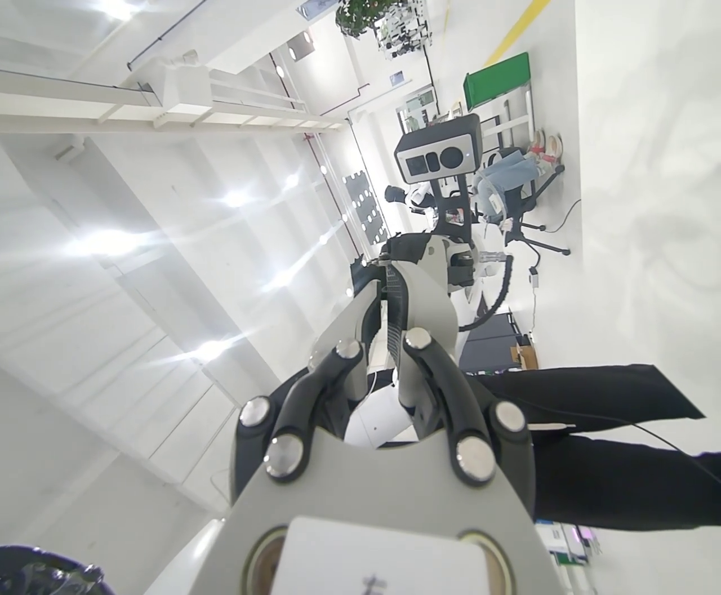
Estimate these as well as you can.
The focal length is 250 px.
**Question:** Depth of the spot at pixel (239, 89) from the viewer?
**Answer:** Around 4767 millimetres.

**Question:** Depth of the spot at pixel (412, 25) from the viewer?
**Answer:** Around 4745 millimetres.

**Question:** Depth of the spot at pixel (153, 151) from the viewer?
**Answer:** Around 4026 millimetres.

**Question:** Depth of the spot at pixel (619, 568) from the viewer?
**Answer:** Around 2302 millimetres.

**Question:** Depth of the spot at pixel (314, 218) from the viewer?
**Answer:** Around 6441 millimetres.

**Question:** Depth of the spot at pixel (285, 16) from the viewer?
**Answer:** Around 3671 millimetres.

